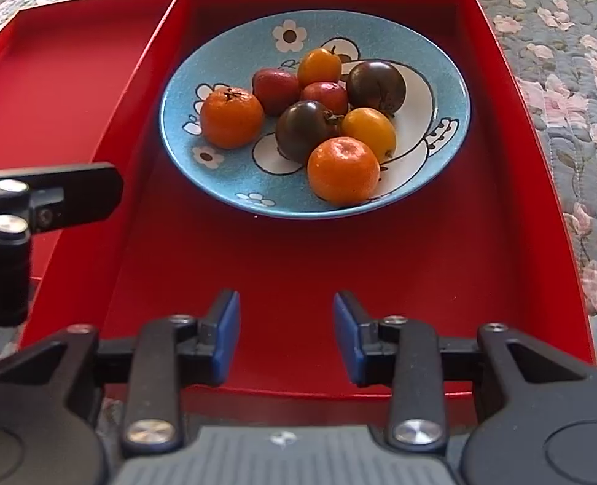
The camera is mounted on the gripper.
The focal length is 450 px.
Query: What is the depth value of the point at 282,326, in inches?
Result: 9.1in
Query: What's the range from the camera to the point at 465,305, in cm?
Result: 22.9cm
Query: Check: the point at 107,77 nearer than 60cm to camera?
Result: yes
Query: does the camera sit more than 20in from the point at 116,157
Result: no
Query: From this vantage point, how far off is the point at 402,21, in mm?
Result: 355mm
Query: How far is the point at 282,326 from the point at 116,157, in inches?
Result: 5.2in
